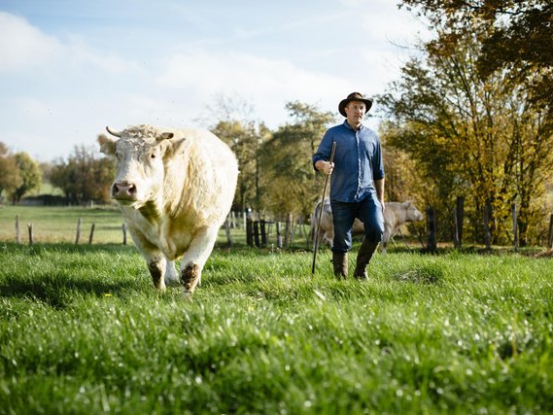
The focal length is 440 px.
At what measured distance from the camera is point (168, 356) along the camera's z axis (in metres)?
2.72

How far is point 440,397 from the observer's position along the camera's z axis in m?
2.17

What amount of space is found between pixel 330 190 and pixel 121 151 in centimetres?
285

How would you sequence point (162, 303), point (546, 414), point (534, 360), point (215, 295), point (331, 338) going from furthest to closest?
point (215, 295)
point (162, 303)
point (331, 338)
point (534, 360)
point (546, 414)

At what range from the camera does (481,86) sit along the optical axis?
19123 mm

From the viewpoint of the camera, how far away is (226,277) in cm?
616

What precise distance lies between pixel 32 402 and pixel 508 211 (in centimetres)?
1997

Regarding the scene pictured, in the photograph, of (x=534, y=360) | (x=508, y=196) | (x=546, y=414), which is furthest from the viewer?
(x=508, y=196)

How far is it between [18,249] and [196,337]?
9.88m

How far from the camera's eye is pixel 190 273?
5.20m

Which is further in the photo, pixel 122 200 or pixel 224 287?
pixel 224 287

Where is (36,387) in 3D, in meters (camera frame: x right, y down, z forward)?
(-1.28, 0.96, 2.38)

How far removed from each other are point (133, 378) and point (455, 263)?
5184 millimetres

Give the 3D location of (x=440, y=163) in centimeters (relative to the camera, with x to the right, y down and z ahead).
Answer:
(771, -205, 2061)

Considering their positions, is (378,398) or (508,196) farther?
(508,196)

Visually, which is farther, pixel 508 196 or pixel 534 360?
pixel 508 196

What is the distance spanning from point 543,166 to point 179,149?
1876 cm

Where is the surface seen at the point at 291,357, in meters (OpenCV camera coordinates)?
(0.08, 0.84, 2.47)

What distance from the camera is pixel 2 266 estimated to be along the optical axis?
23.2 feet

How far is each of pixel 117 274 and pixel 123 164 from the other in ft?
9.02

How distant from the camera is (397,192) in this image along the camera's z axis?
2598cm

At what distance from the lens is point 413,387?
219 centimetres

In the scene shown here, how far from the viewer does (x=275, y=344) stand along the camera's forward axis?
268cm
